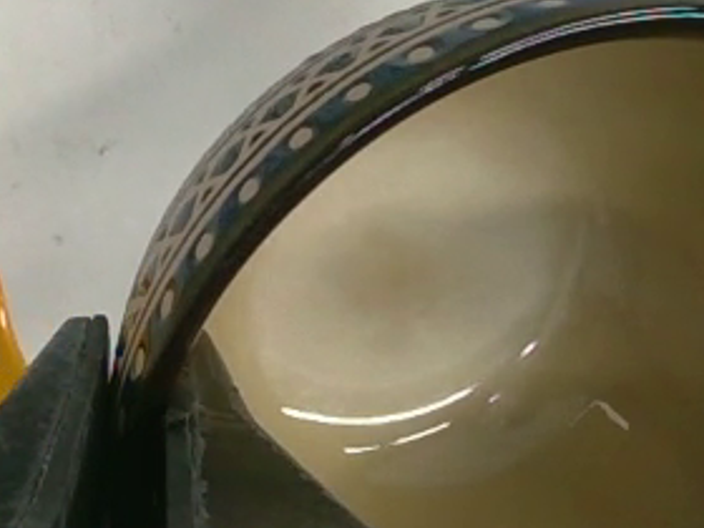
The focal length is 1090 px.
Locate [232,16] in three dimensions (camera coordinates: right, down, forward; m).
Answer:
(-0.059, -0.121, 0.524)

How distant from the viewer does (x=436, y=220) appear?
160mm

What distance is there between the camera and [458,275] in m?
0.166

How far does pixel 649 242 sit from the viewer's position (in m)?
0.163

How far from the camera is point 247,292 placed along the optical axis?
152 millimetres

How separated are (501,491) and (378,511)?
2.0cm

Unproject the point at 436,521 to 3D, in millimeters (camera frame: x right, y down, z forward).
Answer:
(12, 39, 170)

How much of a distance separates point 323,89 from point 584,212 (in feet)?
0.196

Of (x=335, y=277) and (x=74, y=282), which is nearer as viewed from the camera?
(x=335, y=277)

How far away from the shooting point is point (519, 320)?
0.172 metres

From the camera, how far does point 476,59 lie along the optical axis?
10.9cm

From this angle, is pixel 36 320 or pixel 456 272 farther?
pixel 36 320

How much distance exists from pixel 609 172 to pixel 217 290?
2.75 inches

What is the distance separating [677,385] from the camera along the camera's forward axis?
0.557ft

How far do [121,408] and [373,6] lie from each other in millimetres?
553

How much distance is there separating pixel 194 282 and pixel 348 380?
0.204 ft

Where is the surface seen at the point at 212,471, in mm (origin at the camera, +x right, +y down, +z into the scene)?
(-12, 17, 91)

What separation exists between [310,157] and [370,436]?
7.3cm

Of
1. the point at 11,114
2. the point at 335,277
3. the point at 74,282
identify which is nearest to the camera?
the point at 335,277

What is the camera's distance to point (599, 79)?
141 millimetres

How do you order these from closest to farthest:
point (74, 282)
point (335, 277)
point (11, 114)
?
1. point (335, 277)
2. point (11, 114)
3. point (74, 282)

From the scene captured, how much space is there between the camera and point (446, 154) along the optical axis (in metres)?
0.153
